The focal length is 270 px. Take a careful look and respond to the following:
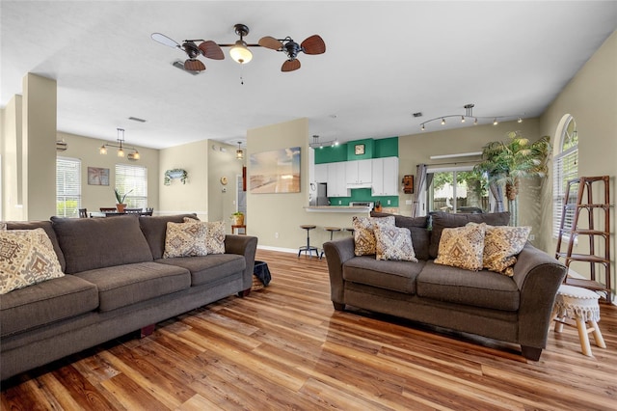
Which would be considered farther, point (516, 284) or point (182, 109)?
point (182, 109)

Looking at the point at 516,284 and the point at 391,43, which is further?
the point at 391,43

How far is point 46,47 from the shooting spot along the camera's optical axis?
3.12 meters

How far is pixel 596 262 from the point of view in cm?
320

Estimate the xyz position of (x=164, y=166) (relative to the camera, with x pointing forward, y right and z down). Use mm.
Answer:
(8656, -4544, -1231)

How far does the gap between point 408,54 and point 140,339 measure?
3958 mm

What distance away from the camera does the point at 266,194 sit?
641cm

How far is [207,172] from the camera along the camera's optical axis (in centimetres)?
761

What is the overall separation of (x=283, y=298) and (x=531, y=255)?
2.33m

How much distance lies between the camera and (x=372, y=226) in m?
2.99

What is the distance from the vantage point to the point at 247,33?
2799 mm

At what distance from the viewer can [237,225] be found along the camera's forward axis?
5.59m

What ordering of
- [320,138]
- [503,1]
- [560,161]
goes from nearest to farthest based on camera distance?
[503,1]
[560,161]
[320,138]

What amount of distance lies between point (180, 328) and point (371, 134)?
6.16 meters

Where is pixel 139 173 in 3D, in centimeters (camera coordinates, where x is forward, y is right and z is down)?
(833, -513, -98)

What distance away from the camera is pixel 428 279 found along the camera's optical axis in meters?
2.23

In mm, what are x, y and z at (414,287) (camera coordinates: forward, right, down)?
(2299, 884, 690)

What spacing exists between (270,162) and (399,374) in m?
5.15

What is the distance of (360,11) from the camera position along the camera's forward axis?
98.9 inches

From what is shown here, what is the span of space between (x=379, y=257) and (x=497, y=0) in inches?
98.1

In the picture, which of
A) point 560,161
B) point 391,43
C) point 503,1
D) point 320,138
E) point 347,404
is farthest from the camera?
point 320,138

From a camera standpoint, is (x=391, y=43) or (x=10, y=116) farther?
(x=10, y=116)

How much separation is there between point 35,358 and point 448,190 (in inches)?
291
